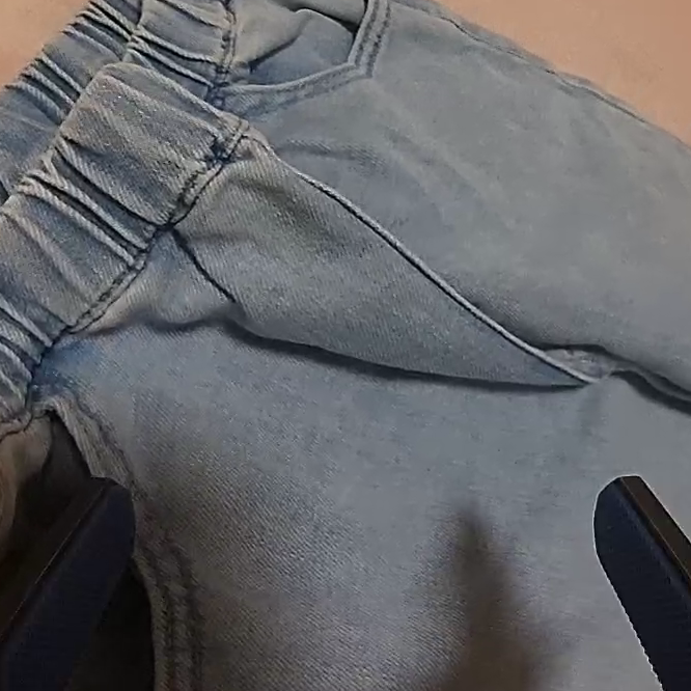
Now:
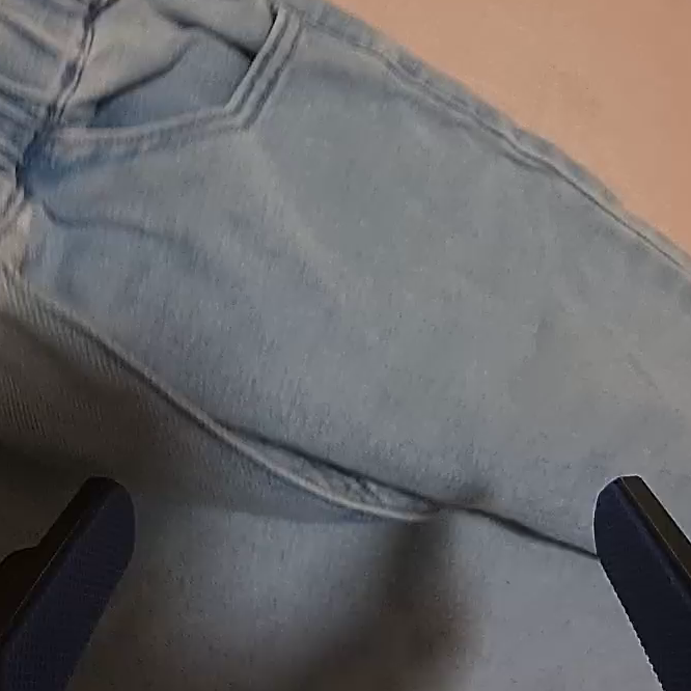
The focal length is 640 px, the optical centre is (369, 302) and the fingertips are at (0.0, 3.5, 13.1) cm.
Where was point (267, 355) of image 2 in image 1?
[445, 234]
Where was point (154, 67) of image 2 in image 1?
[288, 36]
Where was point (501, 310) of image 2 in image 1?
[601, 196]
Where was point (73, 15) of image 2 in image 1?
out of view
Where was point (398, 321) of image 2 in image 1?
[527, 210]
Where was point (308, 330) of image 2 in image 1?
[468, 216]
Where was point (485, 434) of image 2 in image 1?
[618, 284]
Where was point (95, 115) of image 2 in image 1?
[252, 74]
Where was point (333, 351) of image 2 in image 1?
[486, 233]
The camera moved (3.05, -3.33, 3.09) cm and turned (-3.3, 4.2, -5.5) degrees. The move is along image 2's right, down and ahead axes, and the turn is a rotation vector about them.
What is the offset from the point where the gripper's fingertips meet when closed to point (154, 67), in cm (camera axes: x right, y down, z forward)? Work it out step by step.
Match in image 1: (288, 36)
Lens distortion: too large to triangulate
Estimated depth ~ 15.8 cm
Right of the camera ~ -5.8 cm
Down from the camera ~ -6.3 cm
From the fingertips = (right, down, depth) - fingertips = (-5.8, -6.3, 15.8) - (0.0, 3.5, 13.1) = (-5.8, -9.8, 2.7) cm
Between the fingers? no
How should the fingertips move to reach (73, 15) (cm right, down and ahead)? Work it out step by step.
Match in image 1: out of view, so can't triangulate
Estimated depth ~ 14.7 cm
Right of the camera ~ -8.0 cm
Down from the camera ~ -7.8 cm
From the fingertips = (right, down, depth) - fingertips = (-8.0, -7.8, 14.7) - (0.0, 3.5, 13.1) = (-8.0, -11.3, 1.6) cm
Between the fingers? no
